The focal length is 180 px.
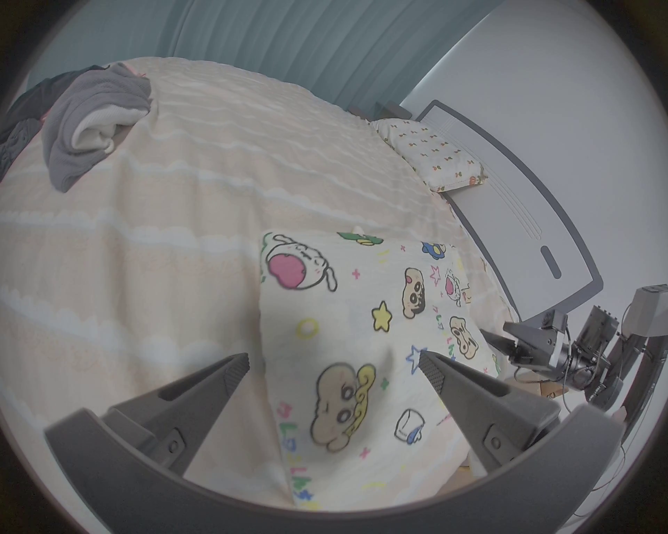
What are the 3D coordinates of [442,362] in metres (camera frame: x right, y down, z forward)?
(0.053, 0.045, 0.072)

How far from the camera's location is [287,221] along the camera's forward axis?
0.172 m

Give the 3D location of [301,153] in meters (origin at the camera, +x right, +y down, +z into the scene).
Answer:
(-0.051, -0.187, 0.265)

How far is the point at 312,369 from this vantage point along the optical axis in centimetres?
8.7

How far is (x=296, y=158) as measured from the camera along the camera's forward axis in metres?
0.246

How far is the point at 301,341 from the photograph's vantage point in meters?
0.093

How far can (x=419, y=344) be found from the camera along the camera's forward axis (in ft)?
0.424

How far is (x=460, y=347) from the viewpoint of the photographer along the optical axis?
146 millimetres

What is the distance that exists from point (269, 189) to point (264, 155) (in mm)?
73

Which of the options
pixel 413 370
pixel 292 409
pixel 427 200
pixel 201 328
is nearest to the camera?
pixel 292 409

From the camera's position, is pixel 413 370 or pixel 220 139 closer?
pixel 413 370

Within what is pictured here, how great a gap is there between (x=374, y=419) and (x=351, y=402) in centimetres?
2.0

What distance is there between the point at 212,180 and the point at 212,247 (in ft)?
0.254

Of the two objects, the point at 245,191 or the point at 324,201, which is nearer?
the point at 245,191

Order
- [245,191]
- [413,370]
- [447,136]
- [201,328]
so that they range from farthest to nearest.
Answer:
[447,136]
[245,191]
[413,370]
[201,328]

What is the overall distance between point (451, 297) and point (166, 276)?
282 millimetres

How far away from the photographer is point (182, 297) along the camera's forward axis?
0.313ft

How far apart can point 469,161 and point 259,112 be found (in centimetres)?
96.7

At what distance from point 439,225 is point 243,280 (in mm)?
521

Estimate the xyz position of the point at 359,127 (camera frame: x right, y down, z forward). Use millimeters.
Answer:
(132, -676, 729)

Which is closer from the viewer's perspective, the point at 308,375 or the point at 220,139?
the point at 308,375

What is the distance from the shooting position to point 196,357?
0.084 metres

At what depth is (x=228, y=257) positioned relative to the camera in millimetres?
124
